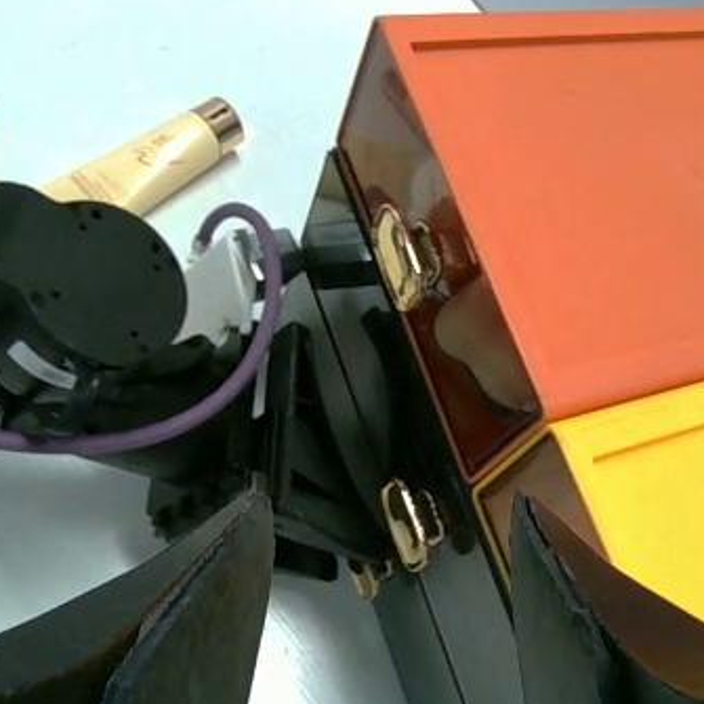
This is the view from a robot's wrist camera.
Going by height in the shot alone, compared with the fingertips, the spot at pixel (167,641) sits lower.
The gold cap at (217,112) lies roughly 44 centimetres from the fingertips.
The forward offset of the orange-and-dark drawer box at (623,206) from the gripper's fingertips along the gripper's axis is 17 centimetres.
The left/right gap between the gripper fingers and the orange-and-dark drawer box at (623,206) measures 8 centimetres to the right.
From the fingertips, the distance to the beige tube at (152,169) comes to 41 centimetres.
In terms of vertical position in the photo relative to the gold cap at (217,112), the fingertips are further down.
